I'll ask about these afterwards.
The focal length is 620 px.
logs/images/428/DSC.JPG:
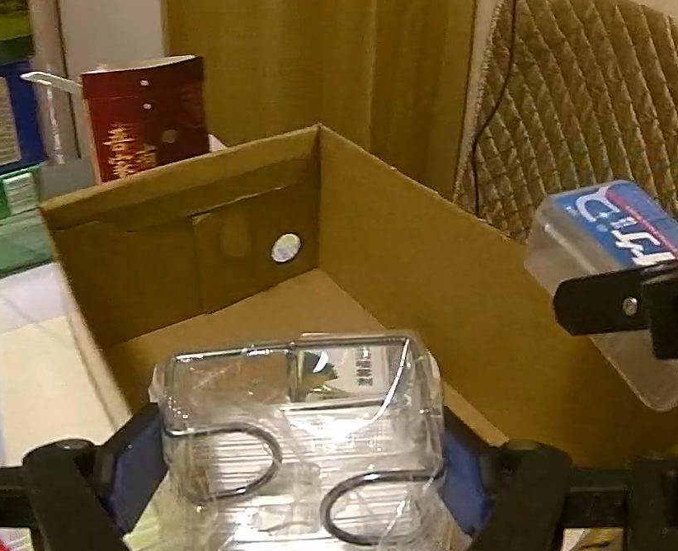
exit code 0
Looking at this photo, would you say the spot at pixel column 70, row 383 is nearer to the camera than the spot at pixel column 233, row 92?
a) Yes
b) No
a) Yes
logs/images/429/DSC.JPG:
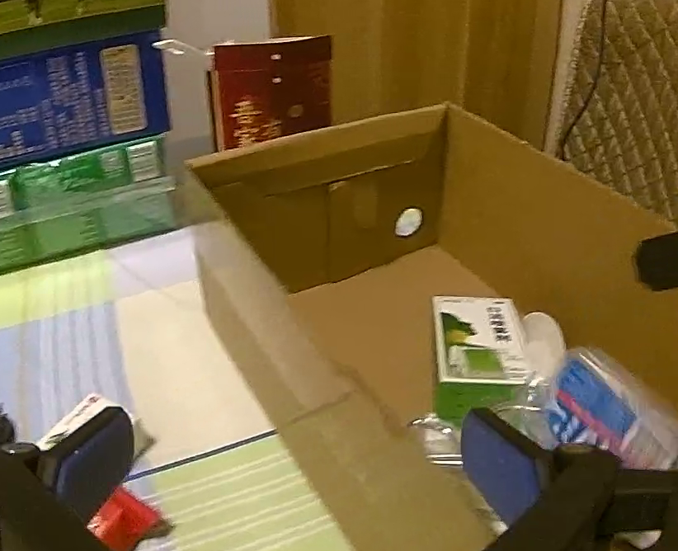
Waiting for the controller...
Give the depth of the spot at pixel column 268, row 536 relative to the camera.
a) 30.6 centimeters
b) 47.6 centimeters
a) 30.6 centimeters
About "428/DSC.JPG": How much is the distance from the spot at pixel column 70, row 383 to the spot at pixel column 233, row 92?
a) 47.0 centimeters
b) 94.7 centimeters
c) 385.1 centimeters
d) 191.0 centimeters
a) 47.0 centimeters
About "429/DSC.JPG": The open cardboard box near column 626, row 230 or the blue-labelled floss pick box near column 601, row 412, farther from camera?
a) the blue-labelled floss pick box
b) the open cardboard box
b) the open cardboard box
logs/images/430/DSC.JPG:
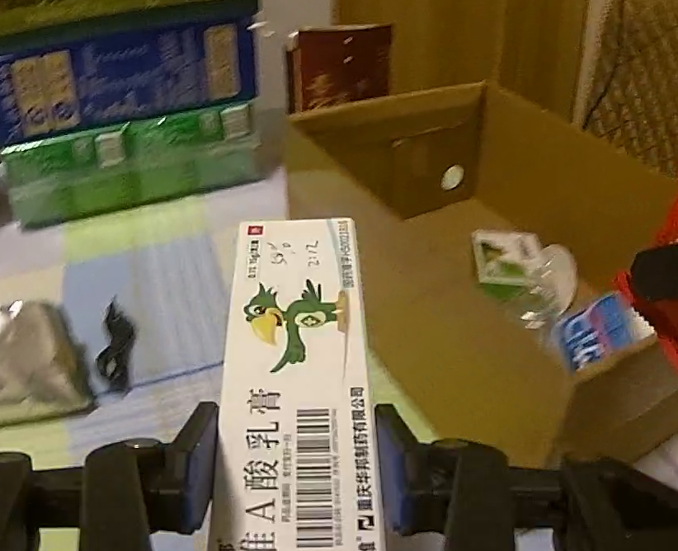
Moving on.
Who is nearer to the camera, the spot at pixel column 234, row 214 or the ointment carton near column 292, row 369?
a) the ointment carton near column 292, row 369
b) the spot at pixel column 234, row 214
a) the ointment carton near column 292, row 369
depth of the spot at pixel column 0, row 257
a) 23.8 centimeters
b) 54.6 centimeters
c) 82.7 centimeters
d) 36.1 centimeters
b) 54.6 centimeters
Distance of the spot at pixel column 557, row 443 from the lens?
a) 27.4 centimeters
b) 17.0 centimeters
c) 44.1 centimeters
a) 27.4 centimeters
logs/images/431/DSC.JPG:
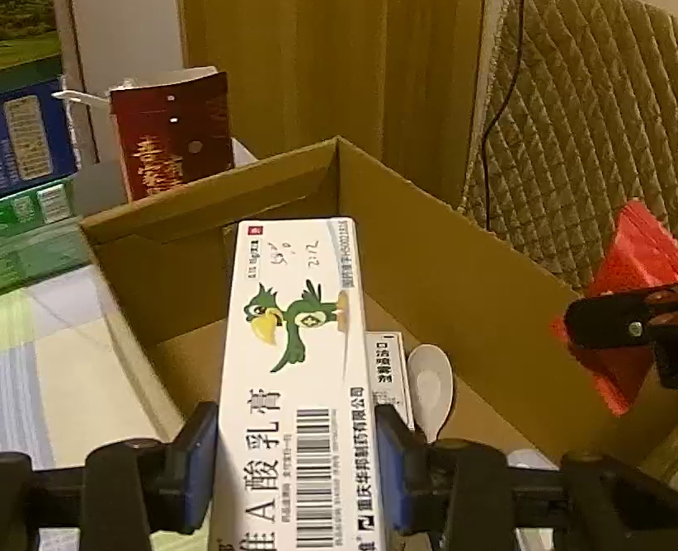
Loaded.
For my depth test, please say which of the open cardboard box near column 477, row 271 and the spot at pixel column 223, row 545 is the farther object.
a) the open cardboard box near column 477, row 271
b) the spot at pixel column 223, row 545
a) the open cardboard box near column 477, row 271
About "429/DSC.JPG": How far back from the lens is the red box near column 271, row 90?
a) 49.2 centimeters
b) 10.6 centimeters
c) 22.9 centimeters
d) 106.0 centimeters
a) 49.2 centimeters
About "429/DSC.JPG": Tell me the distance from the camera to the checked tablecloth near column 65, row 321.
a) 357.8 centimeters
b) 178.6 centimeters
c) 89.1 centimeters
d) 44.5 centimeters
d) 44.5 centimeters
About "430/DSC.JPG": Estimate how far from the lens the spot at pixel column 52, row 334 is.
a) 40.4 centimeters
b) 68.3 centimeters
a) 40.4 centimeters
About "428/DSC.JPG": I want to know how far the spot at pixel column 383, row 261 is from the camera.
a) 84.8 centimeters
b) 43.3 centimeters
b) 43.3 centimeters
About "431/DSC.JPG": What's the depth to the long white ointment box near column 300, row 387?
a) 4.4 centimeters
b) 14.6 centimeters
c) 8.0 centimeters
b) 14.6 centimeters
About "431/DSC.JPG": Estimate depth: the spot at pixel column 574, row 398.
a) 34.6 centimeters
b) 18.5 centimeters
a) 34.6 centimeters
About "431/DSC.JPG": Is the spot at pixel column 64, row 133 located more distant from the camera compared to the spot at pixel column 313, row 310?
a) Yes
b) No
a) Yes
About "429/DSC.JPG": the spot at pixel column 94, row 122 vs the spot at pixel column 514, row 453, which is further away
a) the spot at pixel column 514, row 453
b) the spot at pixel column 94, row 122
b) the spot at pixel column 94, row 122
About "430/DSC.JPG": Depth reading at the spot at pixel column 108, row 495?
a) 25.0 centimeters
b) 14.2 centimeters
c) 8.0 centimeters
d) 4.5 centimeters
c) 8.0 centimeters
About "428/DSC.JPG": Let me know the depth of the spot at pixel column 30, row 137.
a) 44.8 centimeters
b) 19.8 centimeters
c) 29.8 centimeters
a) 44.8 centimeters
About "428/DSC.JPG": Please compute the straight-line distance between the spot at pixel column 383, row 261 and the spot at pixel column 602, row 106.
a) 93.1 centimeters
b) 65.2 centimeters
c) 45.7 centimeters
c) 45.7 centimeters
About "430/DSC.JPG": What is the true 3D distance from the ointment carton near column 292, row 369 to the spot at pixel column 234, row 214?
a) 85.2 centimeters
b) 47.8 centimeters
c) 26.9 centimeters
b) 47.8 centimeters
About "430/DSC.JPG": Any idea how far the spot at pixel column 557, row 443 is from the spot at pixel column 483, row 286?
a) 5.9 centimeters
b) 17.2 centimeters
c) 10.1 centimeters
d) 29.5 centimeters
b) 17.2 centimeters
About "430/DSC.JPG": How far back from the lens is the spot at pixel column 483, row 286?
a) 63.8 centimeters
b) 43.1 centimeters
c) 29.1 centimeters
b) 43.1 centimeters
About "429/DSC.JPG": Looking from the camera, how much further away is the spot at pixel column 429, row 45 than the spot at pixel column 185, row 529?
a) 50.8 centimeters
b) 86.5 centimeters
a) 50.8 centimeters
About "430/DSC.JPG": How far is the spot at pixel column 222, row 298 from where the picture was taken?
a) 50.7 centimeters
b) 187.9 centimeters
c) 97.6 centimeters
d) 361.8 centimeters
a) 50.7 centimeters
